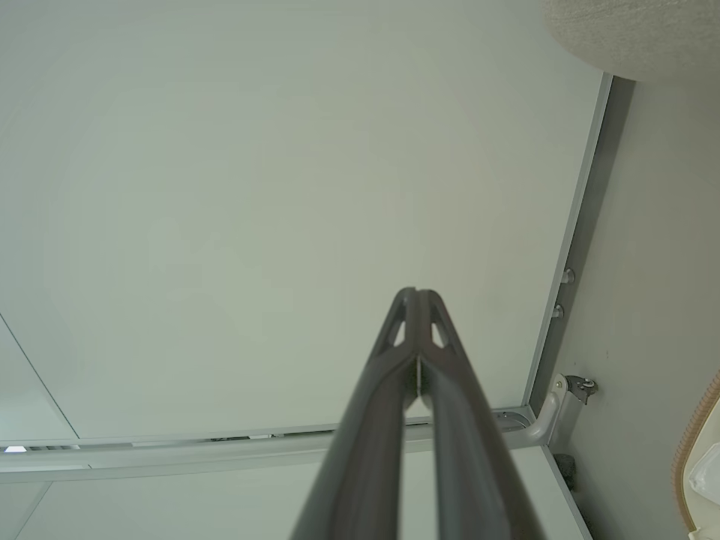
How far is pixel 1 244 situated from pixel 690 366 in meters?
1.151

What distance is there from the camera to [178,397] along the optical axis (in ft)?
2.902

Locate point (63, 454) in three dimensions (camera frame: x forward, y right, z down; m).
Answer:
(0.882, -0.668, 0.418)

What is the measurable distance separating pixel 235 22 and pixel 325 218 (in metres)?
0.324

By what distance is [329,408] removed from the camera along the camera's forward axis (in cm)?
89.3

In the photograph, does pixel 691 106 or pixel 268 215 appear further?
pixel 268 215

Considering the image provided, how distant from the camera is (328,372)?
84.5 cm

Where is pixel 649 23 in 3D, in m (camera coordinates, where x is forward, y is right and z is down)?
(0.196, 0.174, -0.150)

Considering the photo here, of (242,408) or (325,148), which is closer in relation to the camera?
(325,148)

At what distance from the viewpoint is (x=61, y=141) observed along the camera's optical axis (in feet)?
2.049

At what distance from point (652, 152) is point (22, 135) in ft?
3.320

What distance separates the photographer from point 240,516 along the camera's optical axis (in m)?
0.753

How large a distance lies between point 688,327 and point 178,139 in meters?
0.832

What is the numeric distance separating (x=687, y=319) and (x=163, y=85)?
85.7 cm

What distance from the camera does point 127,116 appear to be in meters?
0.608

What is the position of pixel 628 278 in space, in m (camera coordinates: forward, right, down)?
(0.601, 0.478, 0.016)

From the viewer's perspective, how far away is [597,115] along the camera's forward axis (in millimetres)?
577

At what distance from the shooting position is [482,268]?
2.390 feet

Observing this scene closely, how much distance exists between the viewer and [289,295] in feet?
2.479

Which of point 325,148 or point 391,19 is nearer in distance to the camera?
point 391,19

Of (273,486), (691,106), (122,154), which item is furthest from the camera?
(273,486)

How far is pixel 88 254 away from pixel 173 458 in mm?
489

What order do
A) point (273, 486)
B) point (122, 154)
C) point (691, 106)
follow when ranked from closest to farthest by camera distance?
point (691, 106)
point (122, 154)
point (273, 486)
